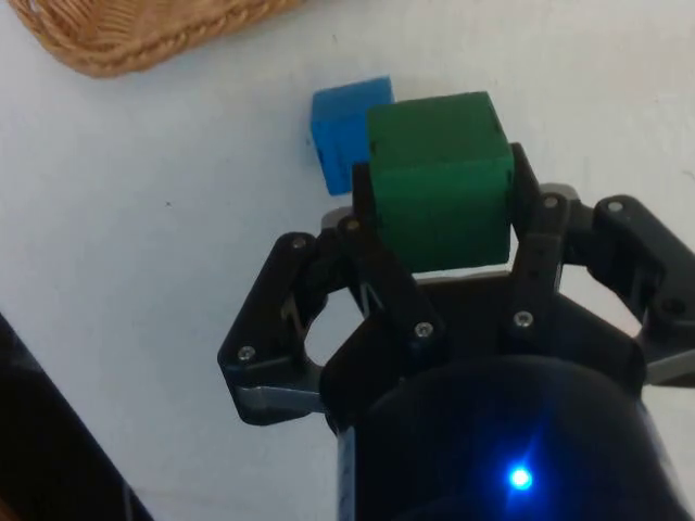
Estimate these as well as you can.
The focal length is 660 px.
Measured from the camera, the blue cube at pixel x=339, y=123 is 37.9 cm away.
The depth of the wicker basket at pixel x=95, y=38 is 35.0 cm.
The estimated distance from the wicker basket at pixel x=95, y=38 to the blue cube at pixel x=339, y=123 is 13.6 cm.
